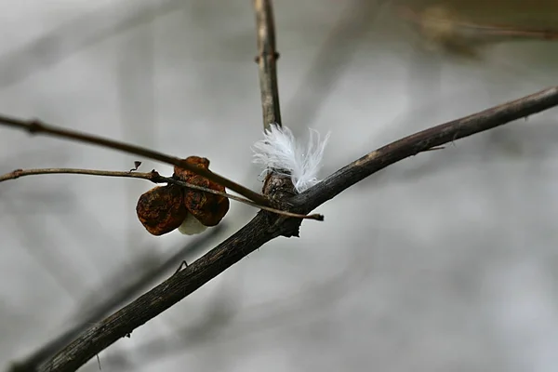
Q: From where this photo was taken, how far away is the cluster of dried berries? Tell me briefly.
A: About 10.6cm.
Q: Please give distance of the cluster of dried berries @ 182,204 from the white fluff @ 291,155. Tell me briefly.
A: Looks like 1.8cm.
Q: Estimate the distance between the camera and the white fluff @ 291,155. Tell me briefly.
A: It's about 11.3cm away.
